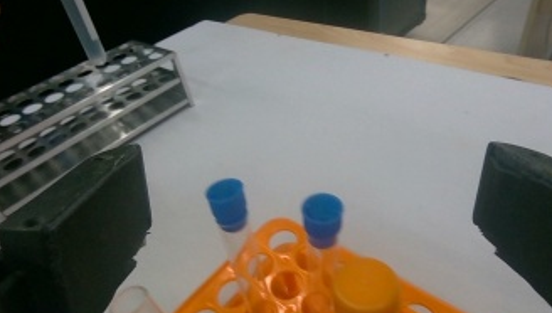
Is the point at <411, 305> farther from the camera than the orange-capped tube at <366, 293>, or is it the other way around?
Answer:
point at <411, 305>
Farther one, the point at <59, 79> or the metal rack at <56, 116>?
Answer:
point at <59, 79>
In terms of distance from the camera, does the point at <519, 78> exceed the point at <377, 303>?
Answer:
Yes.
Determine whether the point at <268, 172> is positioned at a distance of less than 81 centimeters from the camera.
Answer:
Yes.
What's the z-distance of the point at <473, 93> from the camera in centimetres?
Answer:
40.2
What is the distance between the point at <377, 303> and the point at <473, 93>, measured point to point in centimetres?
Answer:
37.2
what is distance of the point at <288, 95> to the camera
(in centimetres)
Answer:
46.1
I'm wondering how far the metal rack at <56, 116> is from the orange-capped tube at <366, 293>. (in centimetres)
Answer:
36.1
